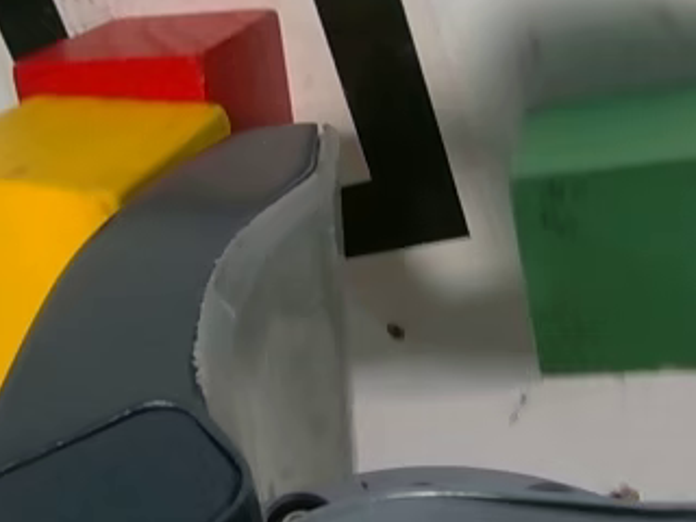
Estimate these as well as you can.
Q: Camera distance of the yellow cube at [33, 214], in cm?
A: 12.2 cm
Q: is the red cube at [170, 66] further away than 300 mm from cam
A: nope
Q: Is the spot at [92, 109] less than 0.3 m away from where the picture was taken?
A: yep
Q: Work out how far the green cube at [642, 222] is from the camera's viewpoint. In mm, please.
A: 139 mm
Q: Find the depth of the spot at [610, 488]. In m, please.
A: 0.216 m
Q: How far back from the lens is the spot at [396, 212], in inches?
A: 7.7 in
